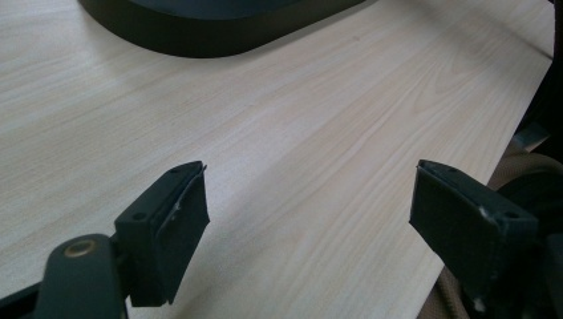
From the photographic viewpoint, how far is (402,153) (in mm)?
197

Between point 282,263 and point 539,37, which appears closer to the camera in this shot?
point 282,263

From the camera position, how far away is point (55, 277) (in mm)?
53

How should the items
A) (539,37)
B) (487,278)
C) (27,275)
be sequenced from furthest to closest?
(539,37) → (27,275) → (487,278)

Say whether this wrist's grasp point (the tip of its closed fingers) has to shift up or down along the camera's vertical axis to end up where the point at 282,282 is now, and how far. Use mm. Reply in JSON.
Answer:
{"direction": "down", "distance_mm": 50}

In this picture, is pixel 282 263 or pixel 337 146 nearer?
pixel 282 263

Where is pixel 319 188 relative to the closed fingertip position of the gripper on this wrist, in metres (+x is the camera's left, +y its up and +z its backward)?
(-0.012, -0.009, -0.052)

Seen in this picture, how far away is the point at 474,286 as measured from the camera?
72 mm

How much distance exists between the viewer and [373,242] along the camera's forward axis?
158 millimetres

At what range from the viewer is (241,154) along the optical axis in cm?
16.2

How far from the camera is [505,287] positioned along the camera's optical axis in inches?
2.64

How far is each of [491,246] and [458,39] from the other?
30.7 cm

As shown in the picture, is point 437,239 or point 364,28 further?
point 364,28

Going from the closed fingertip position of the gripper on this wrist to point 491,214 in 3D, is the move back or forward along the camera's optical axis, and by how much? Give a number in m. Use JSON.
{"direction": "back", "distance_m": 0.047}

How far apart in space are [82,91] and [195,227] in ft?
0.392

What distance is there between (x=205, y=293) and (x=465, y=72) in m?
0.290

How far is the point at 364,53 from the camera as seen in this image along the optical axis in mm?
240

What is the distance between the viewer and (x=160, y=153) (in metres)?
0.150

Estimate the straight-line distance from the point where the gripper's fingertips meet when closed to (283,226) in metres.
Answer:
0.045

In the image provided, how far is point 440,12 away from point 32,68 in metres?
0.367

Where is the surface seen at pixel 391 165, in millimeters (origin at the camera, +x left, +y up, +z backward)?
(-72, -4, -189)

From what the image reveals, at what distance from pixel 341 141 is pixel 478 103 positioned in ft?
0.505

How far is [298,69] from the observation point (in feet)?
0.685

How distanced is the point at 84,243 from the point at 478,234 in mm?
91

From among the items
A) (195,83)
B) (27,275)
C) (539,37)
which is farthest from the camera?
(539,37)

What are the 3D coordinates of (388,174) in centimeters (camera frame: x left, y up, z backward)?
(-6.8, -1.0, -18.4)

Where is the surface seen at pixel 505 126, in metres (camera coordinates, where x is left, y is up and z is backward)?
(-0.192, 0.028, -0.245)
